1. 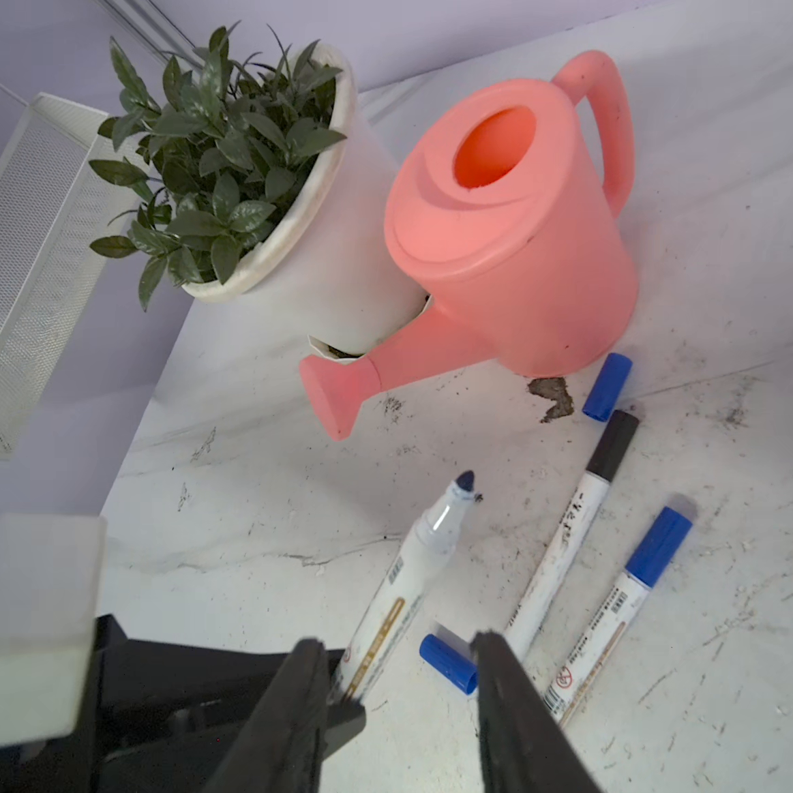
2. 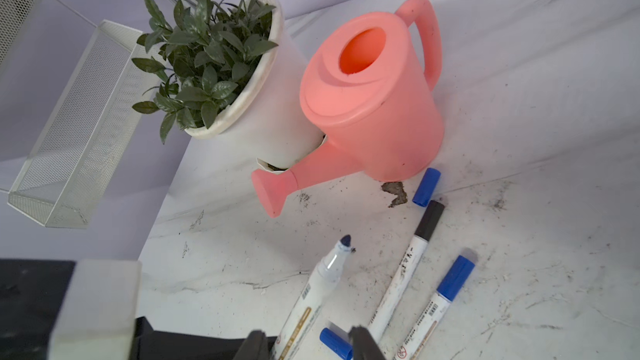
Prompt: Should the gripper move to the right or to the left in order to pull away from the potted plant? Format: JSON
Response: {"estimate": "right"}

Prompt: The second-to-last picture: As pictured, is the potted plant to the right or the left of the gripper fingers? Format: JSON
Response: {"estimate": "left"}

